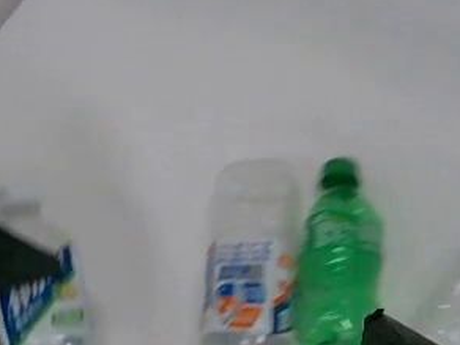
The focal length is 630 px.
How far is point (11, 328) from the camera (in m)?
0.408
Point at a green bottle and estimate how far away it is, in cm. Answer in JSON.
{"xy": [341, 257], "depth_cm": 43.0}
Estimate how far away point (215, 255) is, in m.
0.459
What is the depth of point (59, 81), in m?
0.683
